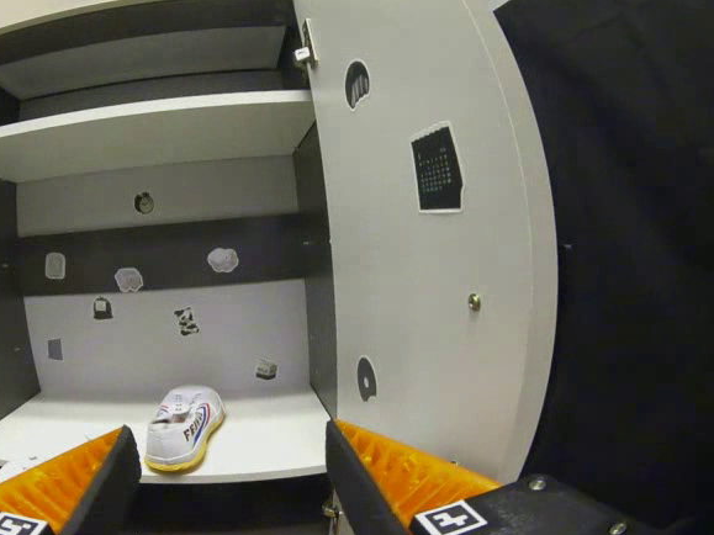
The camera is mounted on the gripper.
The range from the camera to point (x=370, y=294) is 0.288 meters.
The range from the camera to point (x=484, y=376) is 0.164 meters.
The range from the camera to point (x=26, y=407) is 0.426 meters.
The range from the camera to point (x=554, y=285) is 0.143 meters.
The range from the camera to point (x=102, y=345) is 0.538 meters.
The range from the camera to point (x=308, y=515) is 0.520 meters.
